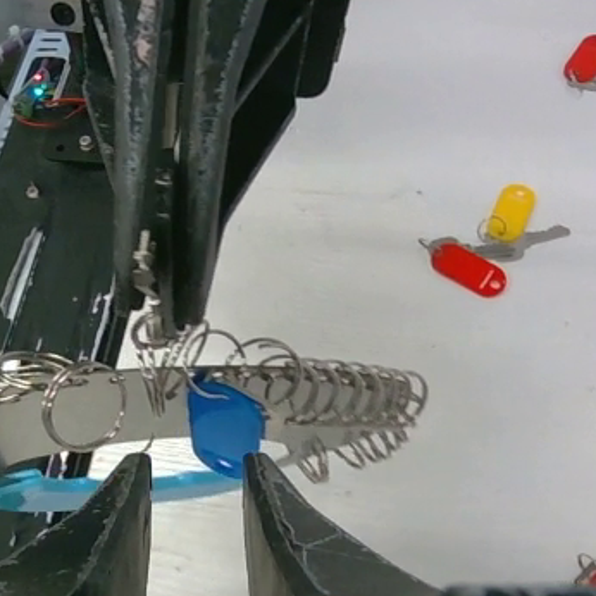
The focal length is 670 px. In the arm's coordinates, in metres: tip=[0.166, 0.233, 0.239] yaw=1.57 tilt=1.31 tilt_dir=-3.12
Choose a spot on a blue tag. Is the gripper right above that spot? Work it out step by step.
Blue tag: at (224, 417)
Going straight down, the gripper lands at: (237, 594)
Gap right in the image ≈ 0.006 m
Gap up in the image ≈ 0.016 m
Image right, in the arm's axes = (cos(yaw), sin(yaw)) = (cos(1.57), sin(1.57)) = (0.001, 1.000)
Image up, in the arm's axes = (-sin(yaw), cos(yaw)) = (-1.000, 0.001)
Move = gap right × image right + gap up × image up = 0.006 × (0.001, 1.000) + 0.016 × (-1.000, 0.001) = (-0.016, 0.006) m
New position = tip + move = (0.166, 0.233) + (-0.016, 0.006) = (0.150, 0.239) m
Distance to move = √((-0.016)² + 0.006²) = 0.017 m
Lined up (within 0.02 m)? 0.017 < 0.02, so yes
